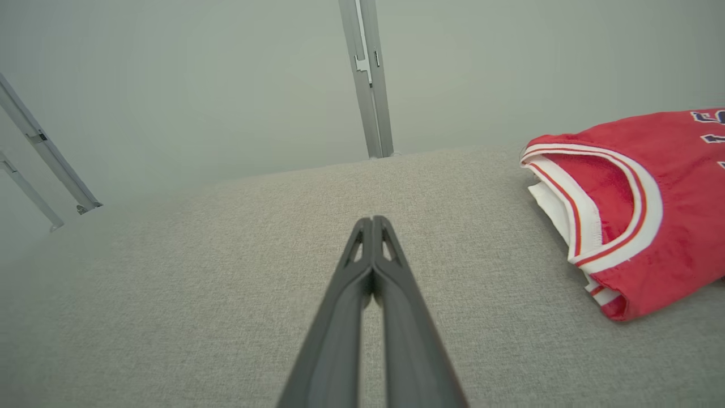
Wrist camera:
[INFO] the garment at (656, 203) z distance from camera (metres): 0.209
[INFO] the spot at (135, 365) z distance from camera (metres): 0.226
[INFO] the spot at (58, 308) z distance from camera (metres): 0.298
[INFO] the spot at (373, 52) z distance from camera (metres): 0.661
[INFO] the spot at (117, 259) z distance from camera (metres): 0.353
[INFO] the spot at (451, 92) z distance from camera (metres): 0.698
